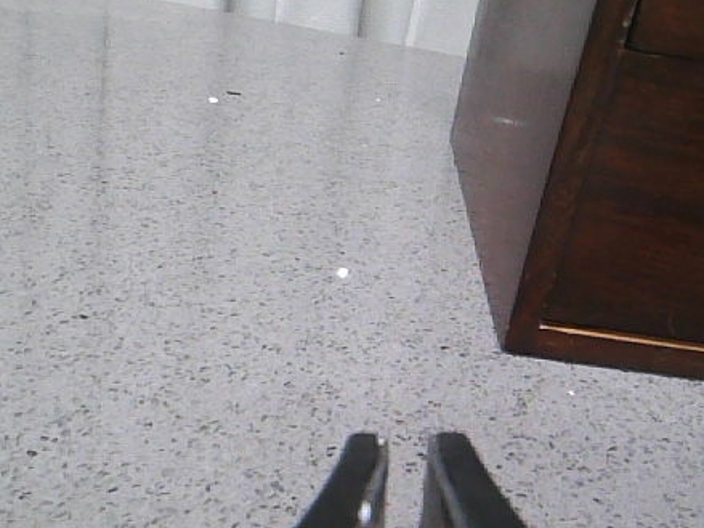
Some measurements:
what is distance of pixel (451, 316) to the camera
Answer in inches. Depth: 12.6 inches.
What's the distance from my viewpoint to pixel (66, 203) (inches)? Pixel (66, 203) sits about 14.4 inches away.
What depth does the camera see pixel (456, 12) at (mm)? Depth: 773 millimeters.
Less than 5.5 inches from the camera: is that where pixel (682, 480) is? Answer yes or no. No
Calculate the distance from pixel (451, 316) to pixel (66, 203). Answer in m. Around 0.179 meters, point to point.
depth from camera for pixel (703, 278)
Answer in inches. Approximately 10.9 inches.
